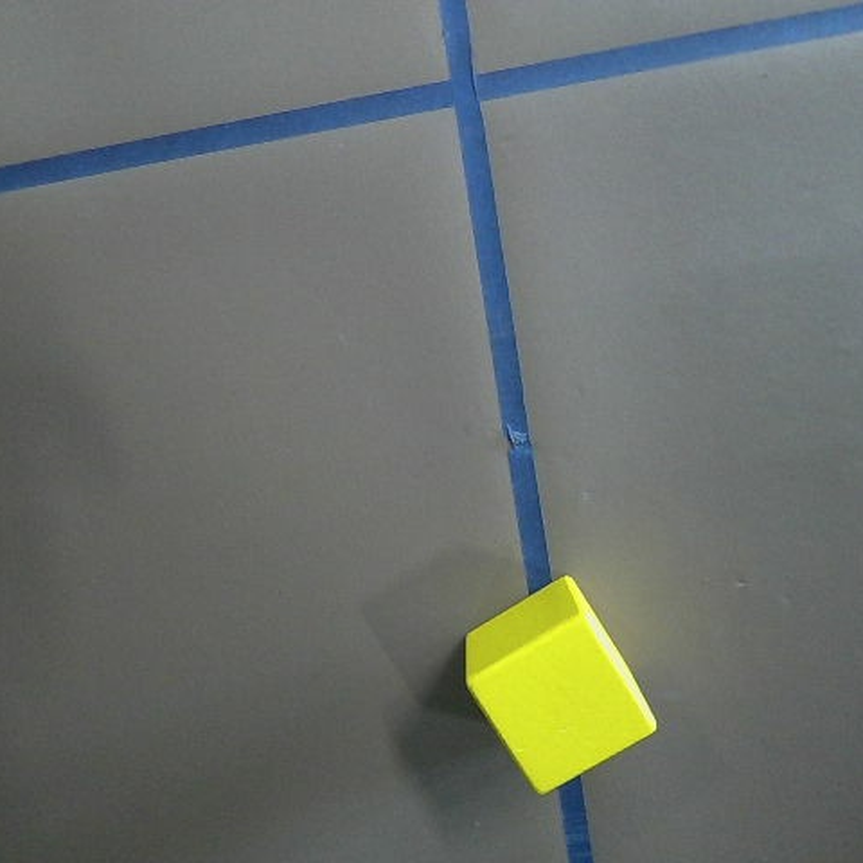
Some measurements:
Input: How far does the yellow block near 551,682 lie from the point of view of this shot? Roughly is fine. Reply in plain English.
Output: The z-distance from the camera to the yellow block near 551,682 is 29 centimetres.
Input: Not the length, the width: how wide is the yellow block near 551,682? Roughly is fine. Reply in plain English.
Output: To grasp the yellow block near 551,682, the gripper must open about 5 centimetres.
